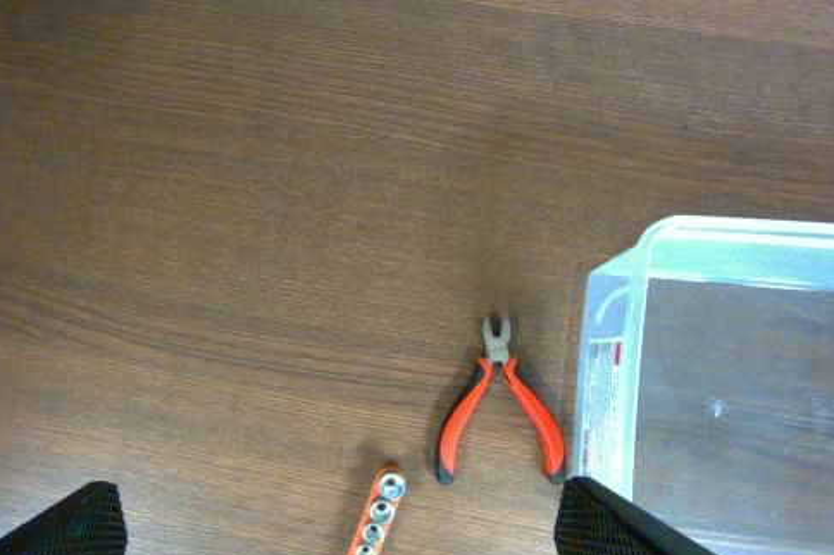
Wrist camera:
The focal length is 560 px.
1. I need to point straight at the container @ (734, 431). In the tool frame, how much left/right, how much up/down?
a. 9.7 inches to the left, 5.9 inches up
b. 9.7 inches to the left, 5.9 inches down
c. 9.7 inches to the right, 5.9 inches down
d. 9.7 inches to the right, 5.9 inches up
c
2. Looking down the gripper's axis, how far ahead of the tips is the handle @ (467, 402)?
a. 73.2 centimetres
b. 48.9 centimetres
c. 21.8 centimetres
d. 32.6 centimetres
c
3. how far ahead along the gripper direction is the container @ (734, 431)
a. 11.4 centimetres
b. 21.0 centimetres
b
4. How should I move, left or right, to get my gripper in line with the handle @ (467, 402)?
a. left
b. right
b
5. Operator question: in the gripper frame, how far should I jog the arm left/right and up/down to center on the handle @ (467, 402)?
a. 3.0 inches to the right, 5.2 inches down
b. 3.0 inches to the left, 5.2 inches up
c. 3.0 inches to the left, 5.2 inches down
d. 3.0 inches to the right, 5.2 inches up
a
